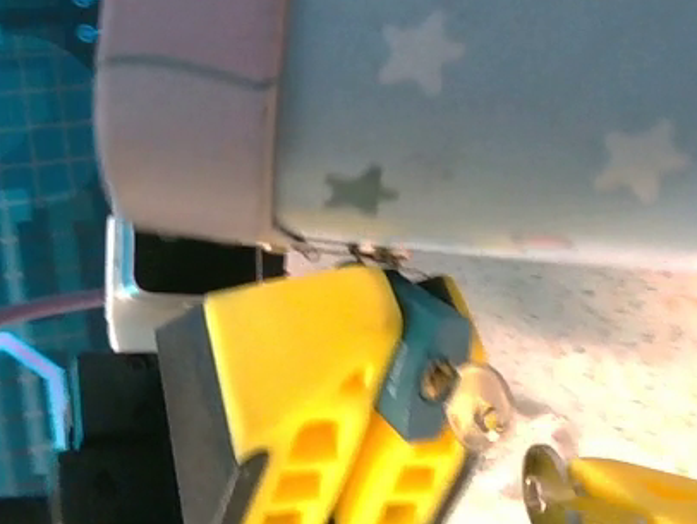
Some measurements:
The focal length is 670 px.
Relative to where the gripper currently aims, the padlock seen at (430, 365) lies 2.9 cm right and 0.3 cm up.
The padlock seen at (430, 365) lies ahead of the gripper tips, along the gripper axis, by 2.5 cm.
